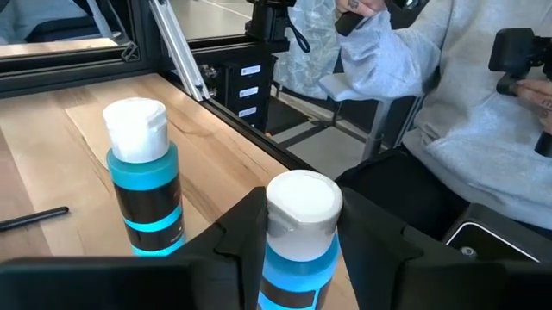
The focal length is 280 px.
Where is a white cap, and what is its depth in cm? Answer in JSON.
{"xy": [134, 115], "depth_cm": 12.5}
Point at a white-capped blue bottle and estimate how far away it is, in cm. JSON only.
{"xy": [142, 154], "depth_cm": 13.0}
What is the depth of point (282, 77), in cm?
230.3
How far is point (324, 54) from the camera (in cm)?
200.3
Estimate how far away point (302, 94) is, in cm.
226.2
